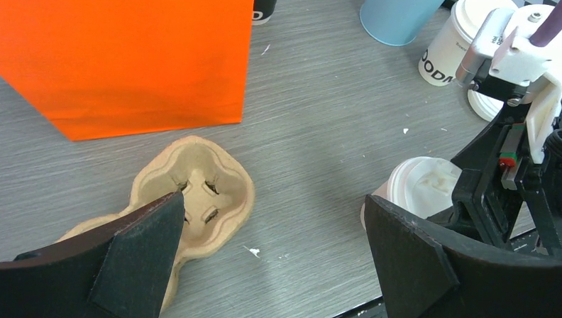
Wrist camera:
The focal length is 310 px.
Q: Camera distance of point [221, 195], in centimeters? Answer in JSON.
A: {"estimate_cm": 33.9}
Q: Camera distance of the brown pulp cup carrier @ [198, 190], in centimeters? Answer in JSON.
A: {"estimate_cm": 33.7}
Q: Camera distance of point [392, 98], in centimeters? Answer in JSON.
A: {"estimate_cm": 47.2}
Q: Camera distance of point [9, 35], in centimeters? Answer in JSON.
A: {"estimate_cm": 21.7}
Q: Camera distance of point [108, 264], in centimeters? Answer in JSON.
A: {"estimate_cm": 8.2}
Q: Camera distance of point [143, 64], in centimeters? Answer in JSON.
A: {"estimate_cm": 27.1}
